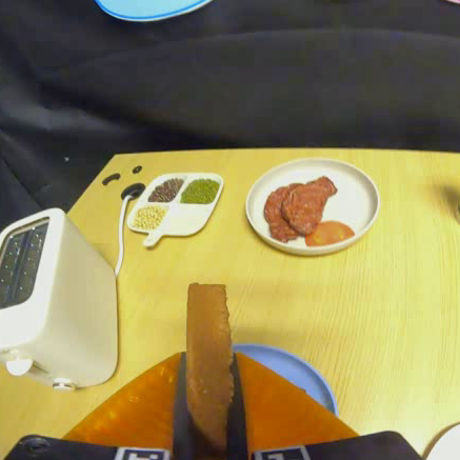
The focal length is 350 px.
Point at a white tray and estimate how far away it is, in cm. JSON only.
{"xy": [187, 216], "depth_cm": 57.2}
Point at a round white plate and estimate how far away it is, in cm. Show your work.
Position in the image: (352, 207)
Endpoints: (245, 206), (379, 206)
Apparent size = 379 − 245 = 134 px
Real size ≈ 20.7 cm
Distance from the camera = focal length × real size ÷ apparent size = 350 × 20.7 ÷ 134 = 54.1 cm
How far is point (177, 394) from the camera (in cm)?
10.4
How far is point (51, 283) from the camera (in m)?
0.323
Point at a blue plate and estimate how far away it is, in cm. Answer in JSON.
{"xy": [300, 374], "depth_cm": 32.3}
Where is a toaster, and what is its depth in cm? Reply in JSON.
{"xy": [42, 326], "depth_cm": 29.2}
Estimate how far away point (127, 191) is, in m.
0.707
